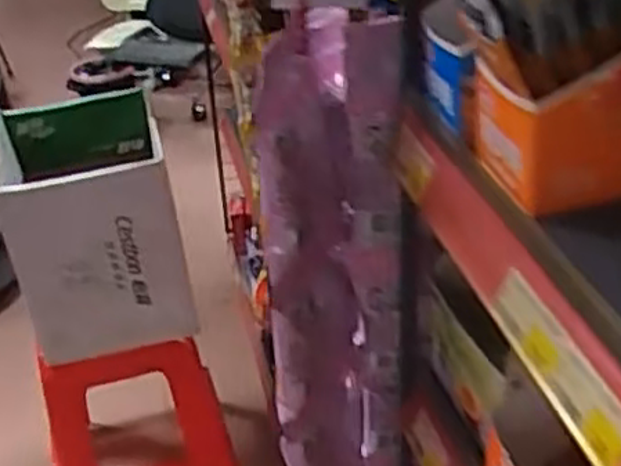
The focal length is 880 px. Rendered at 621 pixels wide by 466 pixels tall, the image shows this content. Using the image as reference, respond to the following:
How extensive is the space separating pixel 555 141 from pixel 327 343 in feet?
1.02

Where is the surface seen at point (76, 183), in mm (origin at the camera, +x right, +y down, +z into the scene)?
(-333, -71, 1263)

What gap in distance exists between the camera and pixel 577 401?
0.39 m

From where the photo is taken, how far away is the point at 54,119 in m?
1.50

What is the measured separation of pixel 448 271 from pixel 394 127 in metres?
0.12

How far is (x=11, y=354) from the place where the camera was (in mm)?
2063

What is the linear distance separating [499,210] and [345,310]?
28.0 cm

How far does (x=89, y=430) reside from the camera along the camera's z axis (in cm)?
173.0

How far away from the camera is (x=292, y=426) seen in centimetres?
69.9

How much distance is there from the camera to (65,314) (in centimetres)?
136.0

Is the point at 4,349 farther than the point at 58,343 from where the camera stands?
Yes

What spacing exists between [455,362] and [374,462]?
0.757 ft

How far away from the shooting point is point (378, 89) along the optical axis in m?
0.62

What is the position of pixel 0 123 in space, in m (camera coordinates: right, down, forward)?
(-0.525, -0.185, 1.504)

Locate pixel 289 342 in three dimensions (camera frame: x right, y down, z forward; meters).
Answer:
(-0.015, 0.081, 0.654)

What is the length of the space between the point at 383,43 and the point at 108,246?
2.681 feet

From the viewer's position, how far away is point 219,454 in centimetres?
161.5

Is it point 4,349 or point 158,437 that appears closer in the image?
point 158,437

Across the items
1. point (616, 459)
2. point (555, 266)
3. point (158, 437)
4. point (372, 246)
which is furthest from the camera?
point (158, 437)

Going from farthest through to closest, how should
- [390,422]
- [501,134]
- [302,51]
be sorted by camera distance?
[390,422] → [302,51] → [501,134]

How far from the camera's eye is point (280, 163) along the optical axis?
0.56 metres

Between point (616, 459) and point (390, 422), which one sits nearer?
point (616, 459)

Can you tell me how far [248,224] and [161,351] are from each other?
1.343 ft
